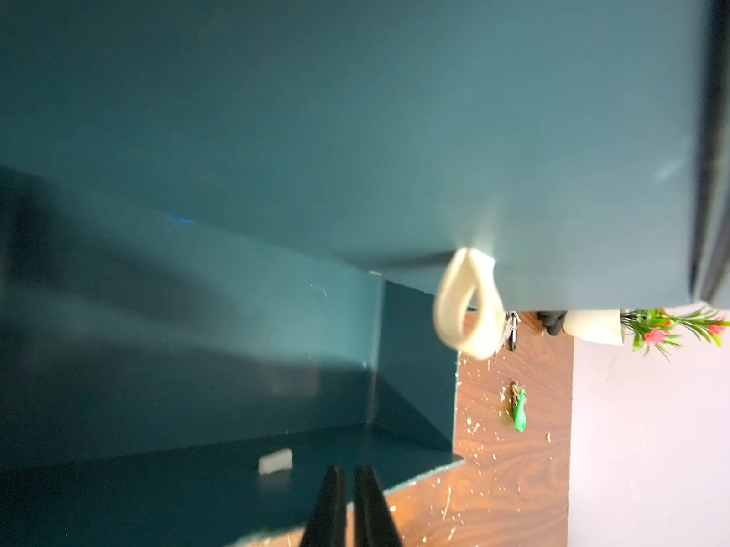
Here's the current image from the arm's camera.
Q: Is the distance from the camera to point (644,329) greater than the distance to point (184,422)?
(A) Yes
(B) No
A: A
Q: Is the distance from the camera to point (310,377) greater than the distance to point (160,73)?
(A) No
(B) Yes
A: B
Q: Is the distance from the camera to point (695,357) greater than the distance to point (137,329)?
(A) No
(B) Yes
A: B
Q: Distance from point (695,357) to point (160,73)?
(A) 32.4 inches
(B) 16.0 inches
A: A
